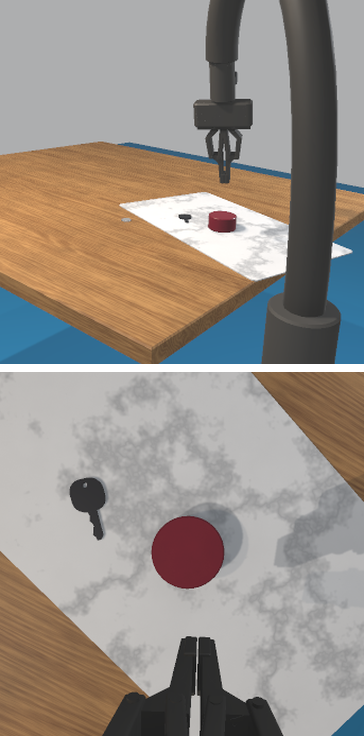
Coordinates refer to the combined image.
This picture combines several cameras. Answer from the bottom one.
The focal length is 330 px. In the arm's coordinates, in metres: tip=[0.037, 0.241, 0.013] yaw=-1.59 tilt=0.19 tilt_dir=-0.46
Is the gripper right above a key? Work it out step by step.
Key: pixel (89, 500)
Where the gripper would land: (188, 606)
Gap right in the picture ~ -0.080 m
Gap up in the picture ~ 0.083 m
Picture right, in the arm's axes = (cos(yaw), sin(yaw)) = (cos(-1.59), sin(-1.59)) = (-0.019, -1.000)
Picture up, in the arm's axes = (-sin(yaw), cos(yaw)) = (1.000, -0.019)
Move = gap right * picture right + gap up * picture up = -0.080 * (-0.019, -1.000) + 0.083 * (1.000, -0.019) = (0.085, 0.078) m
Target = tip + move = (0.037, 0.241) + (0.085, 0.078) = (0.122, 0.319) m
Length of the move = sqrt(0.085**2 + 0.078**2) = 0.115 m
Lined up (within 0.02 m)? 0.115 >= 0.02, so no
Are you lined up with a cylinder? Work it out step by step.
Cylinder: pixel (188, 553)
Where the gripper would land: (188, 606)
Gap right in the picture ~ -0.003 m
Gap up in the picture ~ 0.047 m
Picture right, in the arm's axes = (cos(yaw), sin(yaw)) = (cos(-1.59), sin(-1.59)) = (-0.019, -1.000)
Picture up, in the arm's axes = (-sin(yaw), cos(yaw)) = (1.000, -0.019)
Move = gap right * picture right + gap up * picture up = -0.003 * (-0.019, -1.000) + 0.047 * (1.000, -0.019) = (0.047, 0.002) m
Target = tip + move = (0.037, 0.241) + (0.047, 0.002) = (0.084, 0.243) m
Length of the move = sqrt(0.047**2 + 0.002**2) = 0.047 m
Lined up (within 0.02 m)? 0.047 >= 0.02, so no
